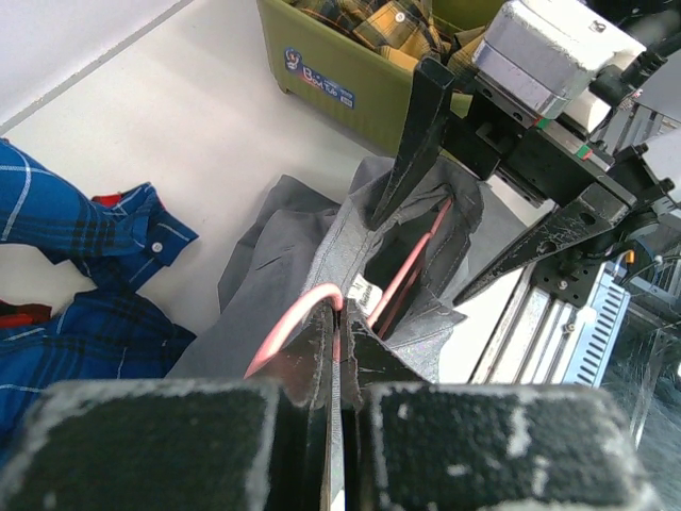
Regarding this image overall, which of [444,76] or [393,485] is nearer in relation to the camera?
[393,485]

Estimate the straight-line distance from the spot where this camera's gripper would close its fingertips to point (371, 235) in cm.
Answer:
14.1

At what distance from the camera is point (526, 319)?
1.664 feet

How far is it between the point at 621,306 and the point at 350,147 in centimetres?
42.0

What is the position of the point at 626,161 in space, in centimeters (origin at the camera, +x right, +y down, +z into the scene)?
(29.9, -10.1, 43.4)

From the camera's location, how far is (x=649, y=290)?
533 millimetres

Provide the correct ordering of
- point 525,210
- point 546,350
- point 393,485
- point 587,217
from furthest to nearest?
point 525,210, point 546,350, point 587,217, point 393,485

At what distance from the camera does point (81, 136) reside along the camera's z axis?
1.939ft

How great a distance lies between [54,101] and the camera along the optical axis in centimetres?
61.9

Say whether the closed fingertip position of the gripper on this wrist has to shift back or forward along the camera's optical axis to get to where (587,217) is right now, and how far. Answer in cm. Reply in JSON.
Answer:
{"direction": "forward", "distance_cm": 5.5}

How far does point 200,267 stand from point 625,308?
1.759ft

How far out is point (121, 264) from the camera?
49.3cm

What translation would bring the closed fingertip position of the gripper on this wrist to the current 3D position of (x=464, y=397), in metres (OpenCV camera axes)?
(0.012, -0.007, -0.116)

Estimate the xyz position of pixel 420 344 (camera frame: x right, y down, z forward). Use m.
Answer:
(0.040, 0.046, 0.215)

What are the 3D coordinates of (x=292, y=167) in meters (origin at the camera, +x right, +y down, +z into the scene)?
(-0.073, -0.125, 0.588)

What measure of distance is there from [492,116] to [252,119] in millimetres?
460

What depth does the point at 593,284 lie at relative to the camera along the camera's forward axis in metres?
0.528

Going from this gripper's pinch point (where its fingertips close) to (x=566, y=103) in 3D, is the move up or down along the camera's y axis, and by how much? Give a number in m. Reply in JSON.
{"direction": "up", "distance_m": 0.078}

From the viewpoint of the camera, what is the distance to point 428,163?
0.271 metres

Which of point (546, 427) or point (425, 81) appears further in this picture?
point (425, 81)

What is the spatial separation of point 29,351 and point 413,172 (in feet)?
1.250

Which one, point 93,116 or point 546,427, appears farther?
point 93,116

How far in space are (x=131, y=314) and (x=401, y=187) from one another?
349 millimetres

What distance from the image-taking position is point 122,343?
1.486 feet

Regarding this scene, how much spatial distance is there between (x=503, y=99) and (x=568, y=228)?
0.074 m

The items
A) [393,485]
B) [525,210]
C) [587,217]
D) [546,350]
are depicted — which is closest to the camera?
[393,485]

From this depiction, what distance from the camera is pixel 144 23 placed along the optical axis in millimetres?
713
